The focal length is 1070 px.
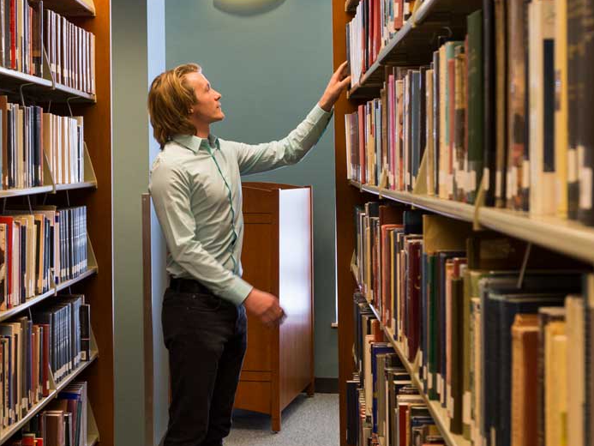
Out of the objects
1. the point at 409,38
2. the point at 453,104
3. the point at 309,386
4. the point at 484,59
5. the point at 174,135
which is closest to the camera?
the point at 484,59

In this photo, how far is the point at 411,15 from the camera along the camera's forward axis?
6.96ft

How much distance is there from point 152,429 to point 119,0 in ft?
6.48

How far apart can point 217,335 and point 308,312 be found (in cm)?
282

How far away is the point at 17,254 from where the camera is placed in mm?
3011

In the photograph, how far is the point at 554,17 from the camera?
107cm

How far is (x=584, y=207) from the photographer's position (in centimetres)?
88

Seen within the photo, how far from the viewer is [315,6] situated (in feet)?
21.3

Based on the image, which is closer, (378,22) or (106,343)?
(378,22)

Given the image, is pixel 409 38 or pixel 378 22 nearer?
pixel 409 38

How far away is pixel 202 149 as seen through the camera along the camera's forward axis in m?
3.59

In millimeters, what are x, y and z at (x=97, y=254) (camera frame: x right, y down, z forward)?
(-760, 119, 4040)

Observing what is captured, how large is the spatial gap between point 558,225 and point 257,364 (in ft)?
15.3

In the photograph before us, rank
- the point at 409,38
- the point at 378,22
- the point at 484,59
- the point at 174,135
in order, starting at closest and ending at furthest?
the point at 484,59 < the point at 409,38 < the point at 378,22 < the point at 174,135

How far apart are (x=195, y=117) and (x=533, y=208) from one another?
2.61 metres

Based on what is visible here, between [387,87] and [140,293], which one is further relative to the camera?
[140,293]

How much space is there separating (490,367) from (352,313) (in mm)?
2734

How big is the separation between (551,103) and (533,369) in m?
0.26

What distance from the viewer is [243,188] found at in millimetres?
5598

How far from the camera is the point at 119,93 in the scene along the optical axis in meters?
4.91

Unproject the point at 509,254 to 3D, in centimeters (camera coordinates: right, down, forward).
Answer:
(31, 5, 157)

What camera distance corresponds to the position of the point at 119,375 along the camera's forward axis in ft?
16.0

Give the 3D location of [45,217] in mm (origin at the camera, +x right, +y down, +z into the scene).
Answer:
(-784, -18, 3298)
